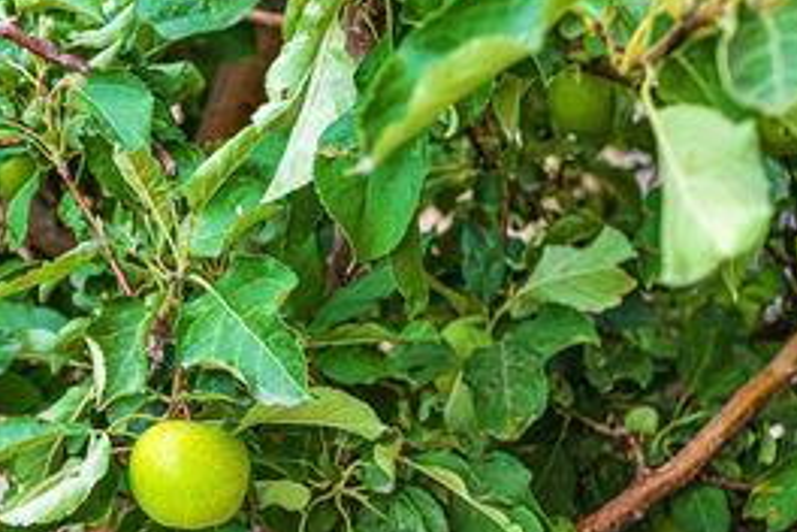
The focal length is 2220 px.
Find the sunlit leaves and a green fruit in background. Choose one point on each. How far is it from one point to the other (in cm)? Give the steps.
Sunlit leaves: pixel (463, 49), depth ~ 76.0 cm
Green fruit in background: pixel (188, 476), depth ~ 99.7 cm
Gap in the image plane ~ 18.3 cm
Depth gap = 99.7 - 76.0 = 23.7 cm
Distance = sqrt(gap in the image plane**2 + depth gap**2) = sqrt(18.3**2 + 23.7**2) = 29.9 cm
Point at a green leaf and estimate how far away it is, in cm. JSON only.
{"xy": [276, 89], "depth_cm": 96.2}
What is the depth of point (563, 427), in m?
1.318
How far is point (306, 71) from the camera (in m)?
0.959
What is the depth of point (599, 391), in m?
1.344
